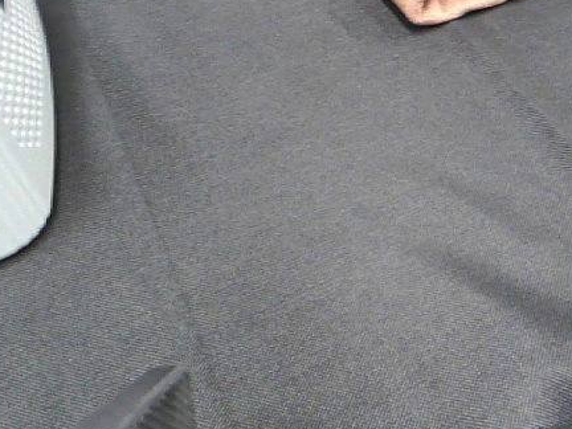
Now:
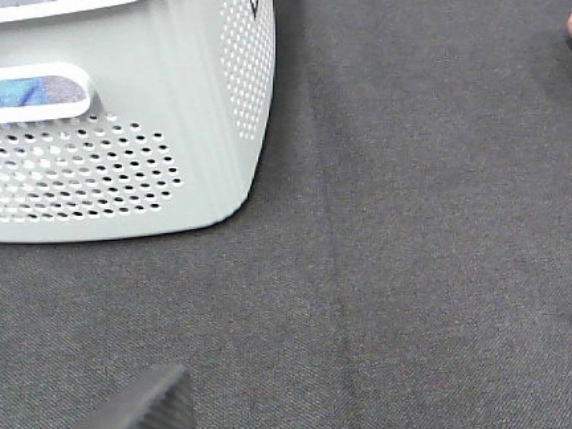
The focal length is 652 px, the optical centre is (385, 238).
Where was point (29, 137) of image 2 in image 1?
out of view
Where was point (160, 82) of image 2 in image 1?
out of view
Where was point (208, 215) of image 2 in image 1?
[9, 242]
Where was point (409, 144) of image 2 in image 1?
[220, 114]
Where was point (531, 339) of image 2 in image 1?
[384, 283]
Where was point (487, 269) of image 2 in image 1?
[328, 225]
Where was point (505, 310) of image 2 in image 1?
[354, 261]
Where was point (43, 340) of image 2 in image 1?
out of view
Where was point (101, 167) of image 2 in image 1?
out of view
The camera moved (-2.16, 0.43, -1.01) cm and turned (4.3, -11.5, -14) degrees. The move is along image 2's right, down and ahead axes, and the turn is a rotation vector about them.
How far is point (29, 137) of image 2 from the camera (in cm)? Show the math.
Same point in image 1: out of view, so can't triangulate
Depth ≈ 38.4 cm
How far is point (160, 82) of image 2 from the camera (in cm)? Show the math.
Same point in image 1: out of view, so can't triangulate
Depth ≈ 36.4 cm
